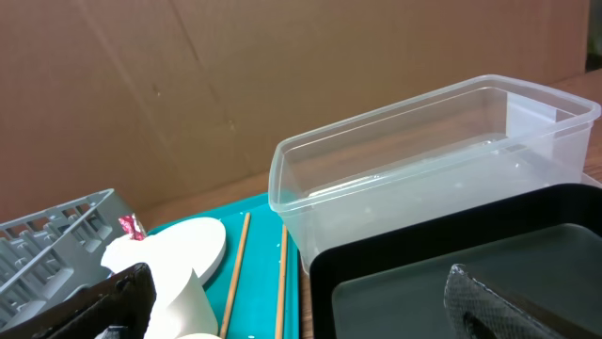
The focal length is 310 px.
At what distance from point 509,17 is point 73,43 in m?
0.760

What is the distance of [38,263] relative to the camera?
0.392 m

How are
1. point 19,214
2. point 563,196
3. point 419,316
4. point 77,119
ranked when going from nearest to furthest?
point 419,316, point 563,196, point 77,119, point 19,214

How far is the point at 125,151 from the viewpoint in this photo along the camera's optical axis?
2.070 ft

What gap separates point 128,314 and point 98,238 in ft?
1.626

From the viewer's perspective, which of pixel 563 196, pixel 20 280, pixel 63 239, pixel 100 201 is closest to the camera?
pixel 563 196

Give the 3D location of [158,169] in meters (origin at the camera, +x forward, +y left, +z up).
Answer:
(0.650, 0.299, -0.004)

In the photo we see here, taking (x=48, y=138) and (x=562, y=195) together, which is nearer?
(x=562, y=195)

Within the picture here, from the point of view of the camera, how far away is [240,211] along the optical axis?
0.527 meters

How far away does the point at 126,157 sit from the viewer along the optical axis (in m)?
0.638

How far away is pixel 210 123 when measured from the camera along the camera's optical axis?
603 millimetres

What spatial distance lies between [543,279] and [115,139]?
70.1cm

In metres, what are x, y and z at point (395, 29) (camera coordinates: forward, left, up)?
(0.527, -0.168, 0.240)

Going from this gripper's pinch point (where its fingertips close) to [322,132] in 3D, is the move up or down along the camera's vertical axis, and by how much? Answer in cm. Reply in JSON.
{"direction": "up", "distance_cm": 8.6}

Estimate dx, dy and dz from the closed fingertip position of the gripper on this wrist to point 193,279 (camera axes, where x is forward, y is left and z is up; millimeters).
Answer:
(187, 97, -68)

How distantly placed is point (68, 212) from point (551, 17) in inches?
37.28

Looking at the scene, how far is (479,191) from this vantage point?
1.022ft

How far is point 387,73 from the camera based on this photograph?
22.10 inches

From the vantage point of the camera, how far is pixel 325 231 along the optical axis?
318 millimetres

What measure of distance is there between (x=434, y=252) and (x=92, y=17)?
62.9 centimetres

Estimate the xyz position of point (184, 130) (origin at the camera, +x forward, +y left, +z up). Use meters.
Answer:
(0.609, 0.227, 0.075)

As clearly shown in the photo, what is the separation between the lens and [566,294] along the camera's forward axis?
0.768 feet

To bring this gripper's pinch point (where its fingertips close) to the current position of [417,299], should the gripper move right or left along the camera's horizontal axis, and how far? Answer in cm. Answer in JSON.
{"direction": "right", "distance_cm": 10.7}

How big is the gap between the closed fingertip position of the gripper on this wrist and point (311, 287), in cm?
20.3

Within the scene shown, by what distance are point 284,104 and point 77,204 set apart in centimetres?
43.5

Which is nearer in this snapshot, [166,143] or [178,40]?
[178,40]
